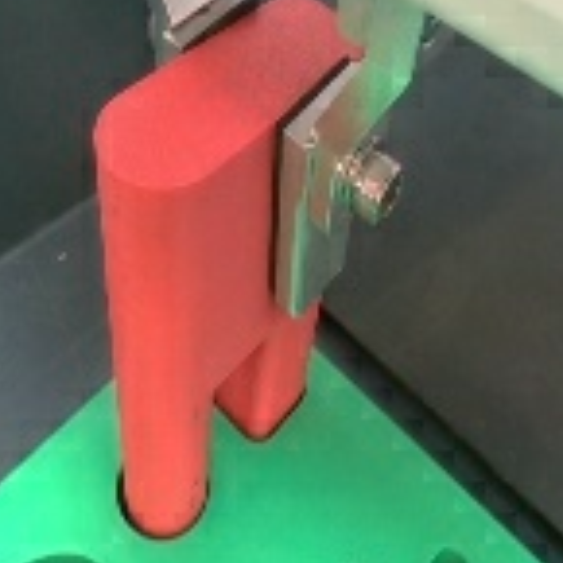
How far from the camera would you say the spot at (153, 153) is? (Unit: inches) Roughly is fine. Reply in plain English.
The range from the camera to the spot at (153, 153) is 4 in.

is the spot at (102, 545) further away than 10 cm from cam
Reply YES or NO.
YES.

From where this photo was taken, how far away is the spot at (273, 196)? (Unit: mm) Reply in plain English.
The range from the camera to the spot at (273, 196) is 121 mm.

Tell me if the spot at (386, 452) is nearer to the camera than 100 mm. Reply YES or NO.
NO.

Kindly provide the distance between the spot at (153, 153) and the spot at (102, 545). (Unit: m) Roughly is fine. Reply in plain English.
The straight-line distance between the spot at (153, 153) and the spot at (102, 545) is 0.09 m.

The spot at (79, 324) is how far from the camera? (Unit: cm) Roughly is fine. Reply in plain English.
From the lens, the spot at (79, 324) is about 26 cm away.

